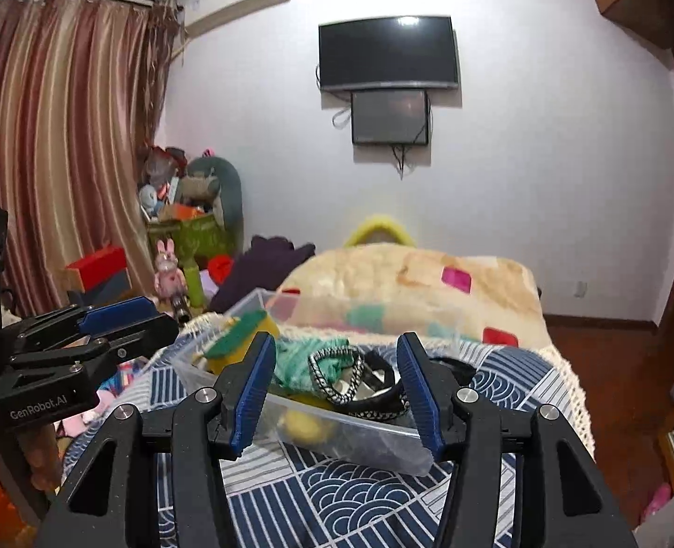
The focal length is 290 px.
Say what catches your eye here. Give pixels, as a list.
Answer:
- clear bin [366,432]

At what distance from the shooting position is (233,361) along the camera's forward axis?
208mm

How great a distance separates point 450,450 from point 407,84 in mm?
1545

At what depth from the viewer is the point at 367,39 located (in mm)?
1149

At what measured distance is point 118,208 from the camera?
139.9 cm

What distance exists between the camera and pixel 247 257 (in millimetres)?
894

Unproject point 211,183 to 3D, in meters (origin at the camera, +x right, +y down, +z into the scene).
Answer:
(-0.776, -0.556, 1.619)

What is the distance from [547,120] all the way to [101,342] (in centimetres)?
176.7

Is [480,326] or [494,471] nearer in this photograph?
[494,471]

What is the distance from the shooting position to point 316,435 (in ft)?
0.674

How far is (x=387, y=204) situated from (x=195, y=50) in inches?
72.39

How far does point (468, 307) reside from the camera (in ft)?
2.074

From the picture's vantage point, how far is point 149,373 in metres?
0.332

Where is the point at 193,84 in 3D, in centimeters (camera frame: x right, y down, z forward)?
(-104.0, -137.8, 158.5)

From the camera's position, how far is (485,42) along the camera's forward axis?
1.011 metres

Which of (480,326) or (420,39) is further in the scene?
(420,39)

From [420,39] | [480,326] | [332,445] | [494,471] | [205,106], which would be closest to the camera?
[494,471]

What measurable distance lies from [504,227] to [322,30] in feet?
4.889
